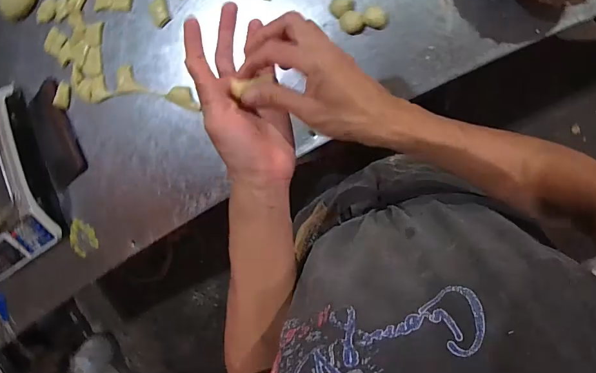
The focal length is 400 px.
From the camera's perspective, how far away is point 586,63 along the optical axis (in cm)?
115.4

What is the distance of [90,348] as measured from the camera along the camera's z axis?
5.165ft

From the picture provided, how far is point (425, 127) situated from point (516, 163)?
8.7 centimetres

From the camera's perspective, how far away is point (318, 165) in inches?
42.98

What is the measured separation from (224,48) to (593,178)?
0.373 meters

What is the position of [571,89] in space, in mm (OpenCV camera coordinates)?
(1007, -375, 1199)

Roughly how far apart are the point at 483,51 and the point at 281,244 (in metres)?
0.434

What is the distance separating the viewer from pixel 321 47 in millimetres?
317

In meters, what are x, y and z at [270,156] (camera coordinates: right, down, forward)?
(-0.024, -0.026, 0.342)

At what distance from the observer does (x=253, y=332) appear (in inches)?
15.18

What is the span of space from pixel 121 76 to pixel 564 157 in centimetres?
68.3

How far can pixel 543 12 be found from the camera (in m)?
0.506

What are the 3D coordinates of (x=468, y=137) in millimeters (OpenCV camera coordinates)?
(143, -42, 312)

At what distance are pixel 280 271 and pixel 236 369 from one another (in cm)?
13.0

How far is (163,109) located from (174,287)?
1.047 meters

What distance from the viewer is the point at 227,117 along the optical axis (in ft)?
1.058

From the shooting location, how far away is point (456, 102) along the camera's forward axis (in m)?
1.270

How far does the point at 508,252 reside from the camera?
25.0cm
